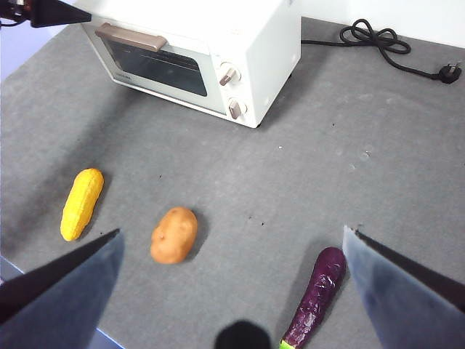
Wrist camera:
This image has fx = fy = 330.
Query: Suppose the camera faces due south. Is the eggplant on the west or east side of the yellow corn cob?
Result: west
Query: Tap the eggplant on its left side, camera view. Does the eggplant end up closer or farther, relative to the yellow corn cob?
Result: farther
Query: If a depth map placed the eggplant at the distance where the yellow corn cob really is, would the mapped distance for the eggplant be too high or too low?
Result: too high
